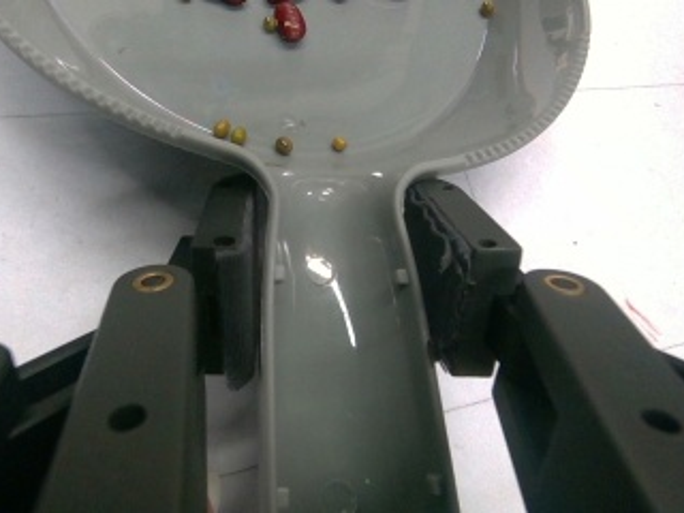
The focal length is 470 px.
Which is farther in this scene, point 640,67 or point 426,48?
point 640,67

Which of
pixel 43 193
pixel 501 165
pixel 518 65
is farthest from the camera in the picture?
pixel 501 165

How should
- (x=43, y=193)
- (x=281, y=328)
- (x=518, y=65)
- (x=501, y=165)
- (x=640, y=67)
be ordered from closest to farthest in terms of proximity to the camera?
(x=281, y=328) → (x=43, y=193) → (x=518, y=65) → (x=501, y=165) → (x=640, y=67)

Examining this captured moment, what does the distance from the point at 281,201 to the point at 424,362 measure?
0.135ft

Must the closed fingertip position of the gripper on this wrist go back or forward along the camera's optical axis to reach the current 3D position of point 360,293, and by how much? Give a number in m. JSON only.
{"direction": "back", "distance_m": 0.021}

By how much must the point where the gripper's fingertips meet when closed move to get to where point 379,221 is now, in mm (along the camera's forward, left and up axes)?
(-14, -12, 2)

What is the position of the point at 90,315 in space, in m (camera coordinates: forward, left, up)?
(0.098, 0.056, -0.013)

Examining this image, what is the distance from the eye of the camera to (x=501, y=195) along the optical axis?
0.15 metres

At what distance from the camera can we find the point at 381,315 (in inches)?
3.36

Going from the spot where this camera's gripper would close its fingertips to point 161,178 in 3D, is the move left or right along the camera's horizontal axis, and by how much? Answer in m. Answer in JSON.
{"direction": "left", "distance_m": 0.041}

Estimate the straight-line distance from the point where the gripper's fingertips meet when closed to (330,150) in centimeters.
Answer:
2.6

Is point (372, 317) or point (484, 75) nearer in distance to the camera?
point (372, 317)

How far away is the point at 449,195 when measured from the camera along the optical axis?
0.09 meters

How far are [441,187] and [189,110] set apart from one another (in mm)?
63

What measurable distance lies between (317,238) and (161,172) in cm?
5.2

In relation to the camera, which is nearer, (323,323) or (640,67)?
(323,323)

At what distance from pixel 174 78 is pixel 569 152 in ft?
0.42

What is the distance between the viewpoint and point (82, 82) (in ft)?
0.26

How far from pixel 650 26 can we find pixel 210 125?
0.19 metres

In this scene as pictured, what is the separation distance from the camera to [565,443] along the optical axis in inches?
2.16

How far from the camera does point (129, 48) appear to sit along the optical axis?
108 millimetres

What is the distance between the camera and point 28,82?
113 mm

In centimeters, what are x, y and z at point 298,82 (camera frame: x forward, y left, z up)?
(12.9, 1.2, 4.9)

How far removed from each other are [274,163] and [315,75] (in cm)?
3.6

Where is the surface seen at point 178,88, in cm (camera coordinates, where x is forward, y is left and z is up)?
(11.2, 4.1, 4.2)

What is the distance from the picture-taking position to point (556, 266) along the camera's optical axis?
0.467 ft

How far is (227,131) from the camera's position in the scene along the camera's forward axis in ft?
0.37
